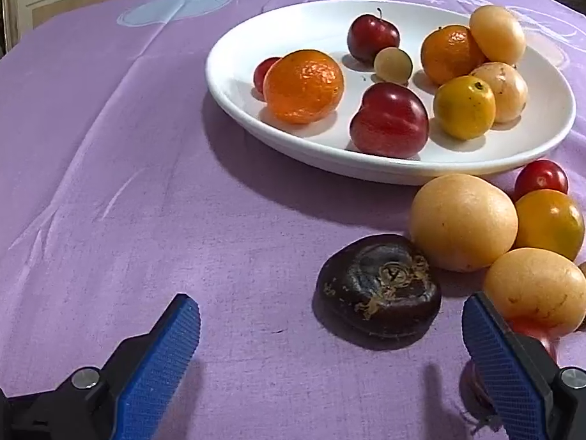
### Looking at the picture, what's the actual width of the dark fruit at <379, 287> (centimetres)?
4.3

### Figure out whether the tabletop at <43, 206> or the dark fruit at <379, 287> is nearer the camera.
dark fruit

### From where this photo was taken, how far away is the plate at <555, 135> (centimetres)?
19.3

